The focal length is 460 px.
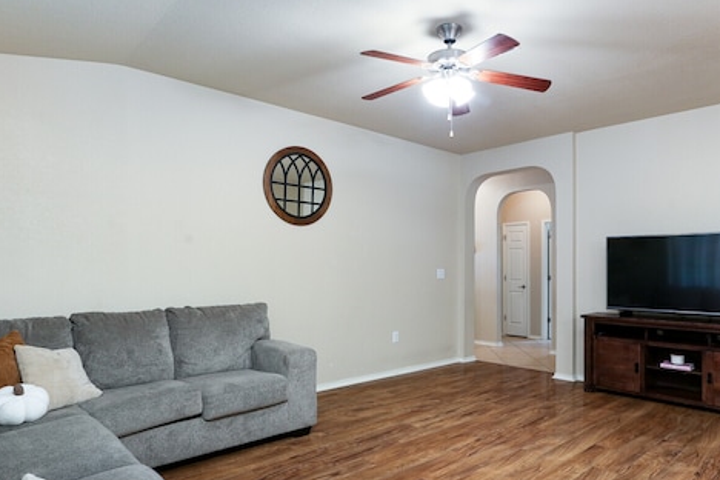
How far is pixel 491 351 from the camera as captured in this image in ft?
21.0

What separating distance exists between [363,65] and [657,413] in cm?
346

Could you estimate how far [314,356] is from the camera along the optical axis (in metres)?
3.30

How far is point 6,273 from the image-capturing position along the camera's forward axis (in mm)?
3136

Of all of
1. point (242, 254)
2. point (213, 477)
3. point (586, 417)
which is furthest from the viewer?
point (242, 254)

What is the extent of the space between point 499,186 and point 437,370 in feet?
10.6

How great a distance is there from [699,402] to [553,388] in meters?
1.22

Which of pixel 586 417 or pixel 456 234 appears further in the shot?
pixel 456 234

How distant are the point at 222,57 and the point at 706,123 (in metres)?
3.93

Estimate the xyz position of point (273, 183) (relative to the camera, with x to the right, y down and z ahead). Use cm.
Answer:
(-74, -48, 423)

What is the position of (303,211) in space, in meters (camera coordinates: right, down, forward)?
(-0.50, -0.25, 4.39)

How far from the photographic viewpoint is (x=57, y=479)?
168cm

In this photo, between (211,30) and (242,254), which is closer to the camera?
(211,30)

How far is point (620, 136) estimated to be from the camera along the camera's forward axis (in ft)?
14.2

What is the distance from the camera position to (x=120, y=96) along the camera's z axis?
11.6 ft

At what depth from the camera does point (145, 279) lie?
11.8ft

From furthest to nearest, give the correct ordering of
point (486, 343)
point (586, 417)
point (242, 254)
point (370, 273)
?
point (486, 343)
point (370, 273)
point (242, 254)
point (586, 417)

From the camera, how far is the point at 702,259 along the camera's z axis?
11.6ft

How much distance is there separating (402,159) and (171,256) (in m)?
2.60

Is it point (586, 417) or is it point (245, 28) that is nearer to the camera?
point (245, 28)

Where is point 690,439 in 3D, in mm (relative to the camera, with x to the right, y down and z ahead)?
(2220, 1340, 2826)

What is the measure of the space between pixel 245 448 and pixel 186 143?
2.31m

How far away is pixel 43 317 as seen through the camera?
302cm
